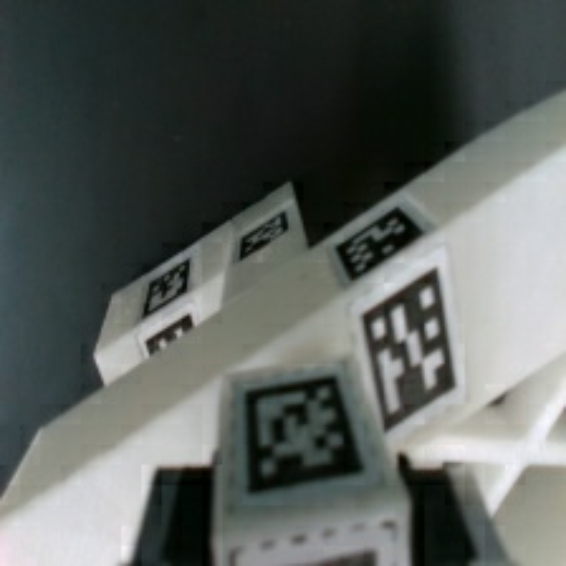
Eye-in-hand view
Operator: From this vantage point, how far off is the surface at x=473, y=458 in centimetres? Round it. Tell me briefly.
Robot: The surface at x=473, y=458 lies at roughly 12 centimeters from the camera.
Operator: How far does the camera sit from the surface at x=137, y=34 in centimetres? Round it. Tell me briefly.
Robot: The depth of the surface at x=137, y=34 is 18 centimeters.
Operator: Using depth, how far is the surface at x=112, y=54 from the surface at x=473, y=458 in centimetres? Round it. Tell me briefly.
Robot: The surface at x=473, y=458 lies at a distance from the surface at x=112, y=54 of about 17 centimeters.
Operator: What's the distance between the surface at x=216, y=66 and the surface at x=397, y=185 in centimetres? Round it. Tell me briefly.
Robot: The distance from the surface at x=216, y=66 to the surface at x=397, y=185 is 9 centimeters.
